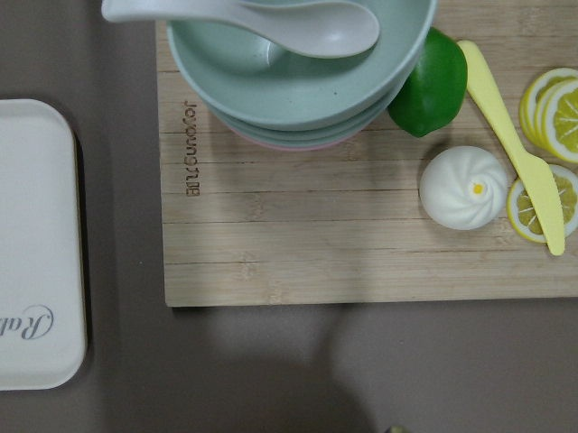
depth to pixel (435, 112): 26.7 cm
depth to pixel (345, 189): 31.3 cm
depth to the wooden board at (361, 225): 31.4 cm
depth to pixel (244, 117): 19.8 cm
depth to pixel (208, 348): 33.4 cm
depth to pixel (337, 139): 23.1 cm
